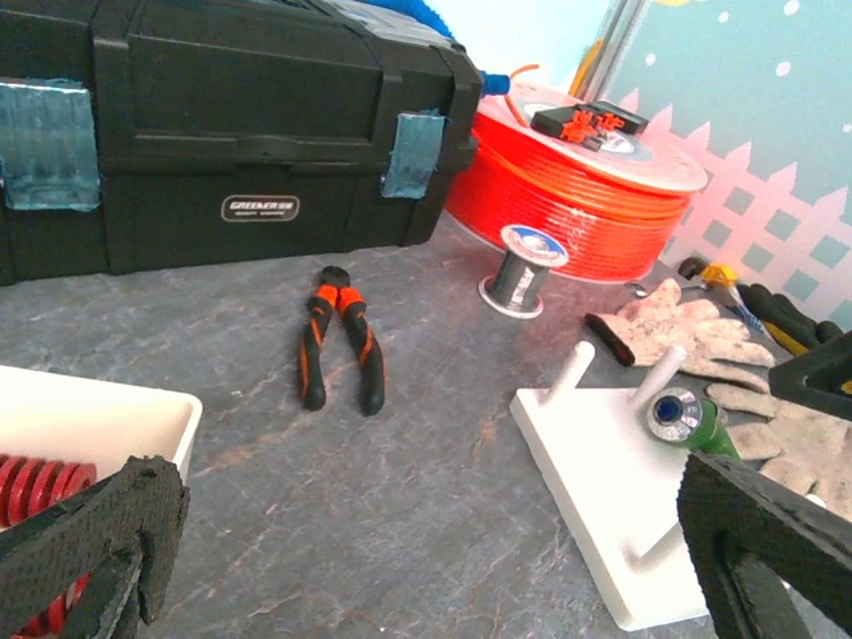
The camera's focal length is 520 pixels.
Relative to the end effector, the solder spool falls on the right.
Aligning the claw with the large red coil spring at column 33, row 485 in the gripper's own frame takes 17.5 centimetres left and 8.7 centimetres down.
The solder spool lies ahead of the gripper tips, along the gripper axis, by 38.5 centimetres.
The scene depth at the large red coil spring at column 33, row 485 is 22.3 centimetres.
